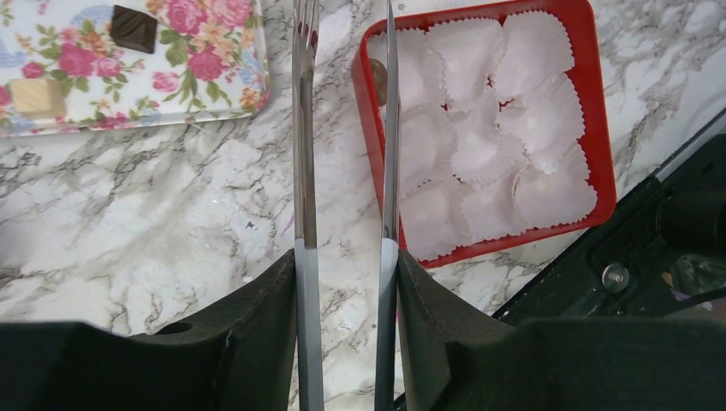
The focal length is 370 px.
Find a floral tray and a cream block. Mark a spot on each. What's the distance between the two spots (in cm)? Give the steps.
Floral tray: pixel (200, 81), depth ≈ 29.0 cm
Cream block: pixel (36, 93), depth ≈ 25.9 cm
Offset across the image ≈ 10.4 cm
Depth offset = 29.0 − 25.9 = 3.1 cm
Total distance = √(offset across the image² + depth offset²) = √(10.4² + 3.1²) = 10.9 cm
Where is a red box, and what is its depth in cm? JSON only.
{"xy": [601, 177], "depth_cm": 30.9}
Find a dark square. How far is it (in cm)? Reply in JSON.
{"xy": [134, 25], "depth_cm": 26.8}
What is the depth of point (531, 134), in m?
0.339
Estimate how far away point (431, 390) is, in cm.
6.3
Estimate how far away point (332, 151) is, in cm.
31.6
